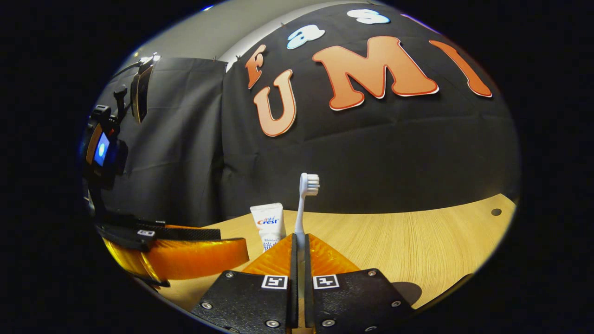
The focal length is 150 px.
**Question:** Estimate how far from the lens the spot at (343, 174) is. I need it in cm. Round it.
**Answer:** around 48 cm

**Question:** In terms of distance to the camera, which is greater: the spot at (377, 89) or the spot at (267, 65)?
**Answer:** the spot at (267, 65)

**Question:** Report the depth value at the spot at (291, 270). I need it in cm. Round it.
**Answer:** around 8 cm

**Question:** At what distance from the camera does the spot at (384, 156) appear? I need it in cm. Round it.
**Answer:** around 38 cm

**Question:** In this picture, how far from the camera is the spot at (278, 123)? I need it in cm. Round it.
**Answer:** around 62 cm

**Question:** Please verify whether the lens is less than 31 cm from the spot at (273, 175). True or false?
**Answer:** false

